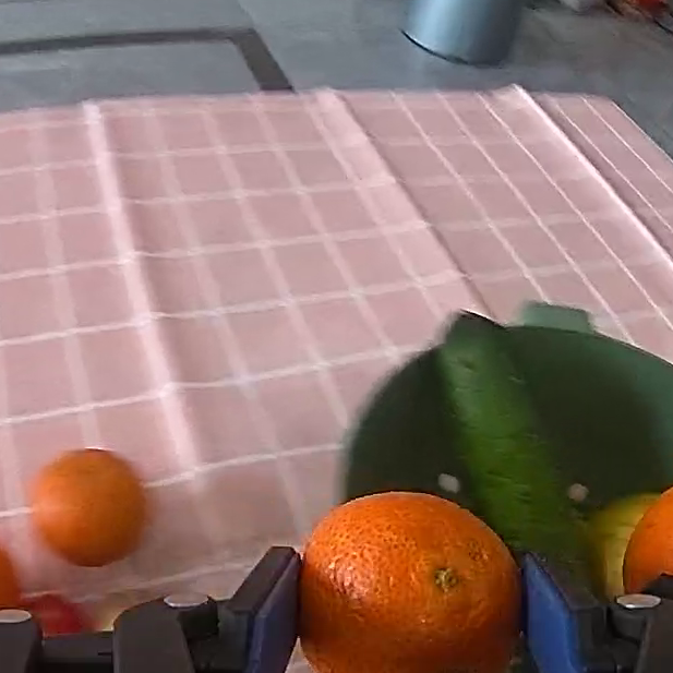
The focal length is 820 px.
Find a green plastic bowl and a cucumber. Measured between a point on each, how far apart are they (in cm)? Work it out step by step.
Green plastic bowl: pixel (625, 418), depth ≈ 34.7 cm
Cucumber: pixel (516, 488), depth ≈ 28.4 cm
Offset across the image ≈ 5.9 cm
Depth offset = 34.7 − 28.4 = 6.3 cm
Total distance = √(offset across the image² + depth offset²) = √(5.9² + 6.3²) = 8.6 cm
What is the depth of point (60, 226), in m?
0.408
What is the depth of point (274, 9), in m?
1.563
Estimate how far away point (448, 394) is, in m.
0.293
